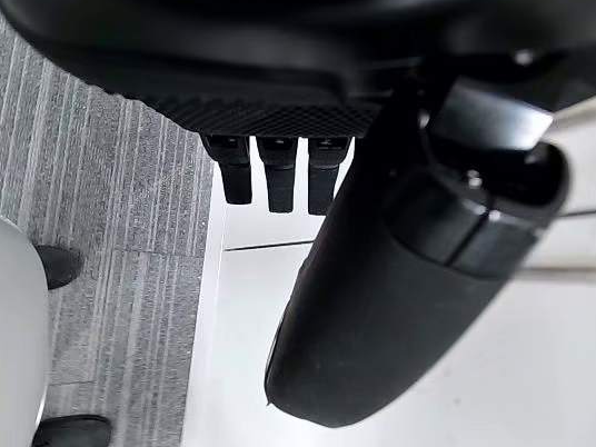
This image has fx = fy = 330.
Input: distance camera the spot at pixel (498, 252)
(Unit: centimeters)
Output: It's 4.3 cm away.
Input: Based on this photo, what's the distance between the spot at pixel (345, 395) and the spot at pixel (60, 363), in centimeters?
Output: 59.0 cm or so.
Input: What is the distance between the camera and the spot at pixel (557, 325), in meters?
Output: I'd say 0.144 m.
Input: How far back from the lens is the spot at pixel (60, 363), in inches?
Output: Roughly 19.5 in from the viewpoint.
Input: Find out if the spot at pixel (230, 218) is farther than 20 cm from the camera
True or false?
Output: true
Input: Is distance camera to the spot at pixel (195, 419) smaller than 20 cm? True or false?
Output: false
